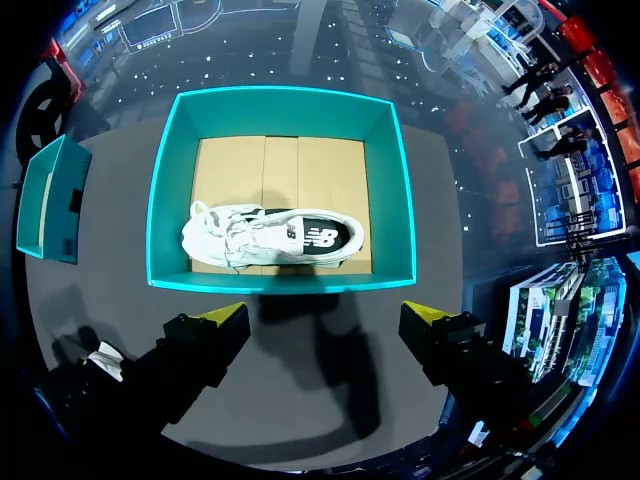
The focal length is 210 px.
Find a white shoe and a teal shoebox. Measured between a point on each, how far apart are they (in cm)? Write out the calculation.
White shoe: pixel (271, 238), depth: about 28.0 cm
Teal shoebox: pixel (165, 200), depth: about 24.6 cm
Offset across the image: about 17.2 cm
Depth offset = 28.0 - 24.6 = 3.4 cm
Total distance = sqrt(offset across the image^2 + depth offset^2) = sqrt(17.2^2 + 3.4^2) = 17.5 cm
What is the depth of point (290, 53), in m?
0.441
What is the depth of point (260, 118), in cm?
33.5
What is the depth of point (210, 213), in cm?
30.2
